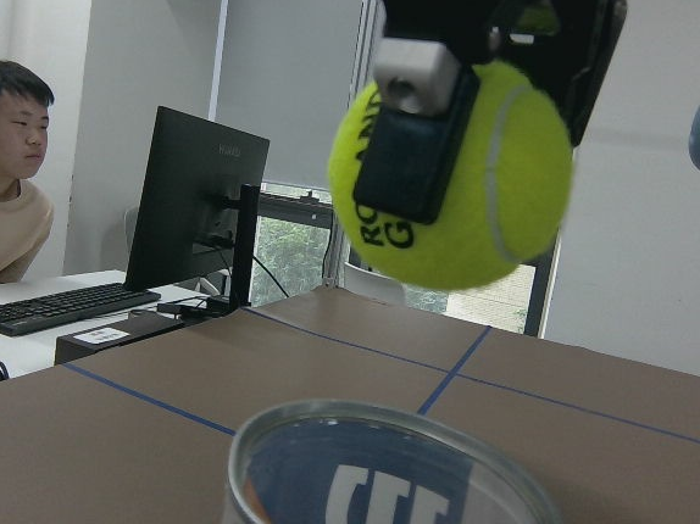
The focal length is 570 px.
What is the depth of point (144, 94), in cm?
242.8
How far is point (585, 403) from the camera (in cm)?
82.7
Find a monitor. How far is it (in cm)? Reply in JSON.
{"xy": [196, 218], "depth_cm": 111.4}
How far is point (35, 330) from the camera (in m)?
1.08
